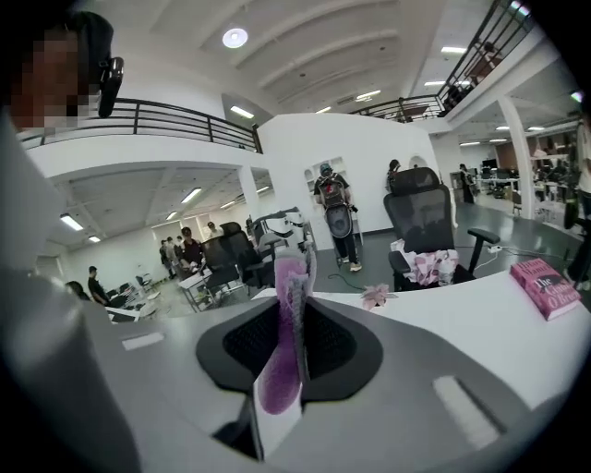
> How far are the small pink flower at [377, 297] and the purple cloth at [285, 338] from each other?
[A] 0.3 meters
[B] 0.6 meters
A
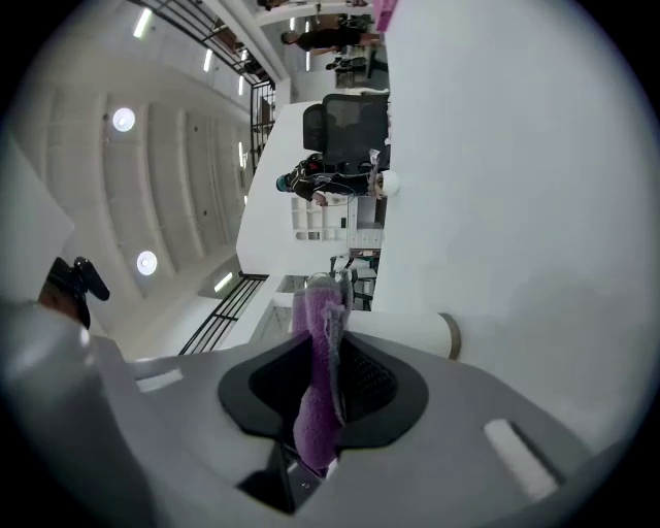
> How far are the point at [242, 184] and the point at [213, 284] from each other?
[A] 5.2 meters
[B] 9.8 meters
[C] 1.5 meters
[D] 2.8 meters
A
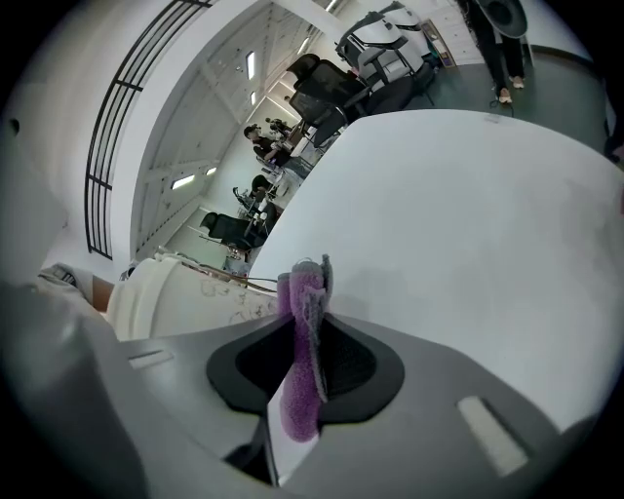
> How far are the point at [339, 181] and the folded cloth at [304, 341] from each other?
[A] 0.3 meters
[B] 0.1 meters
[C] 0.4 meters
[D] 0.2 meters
A
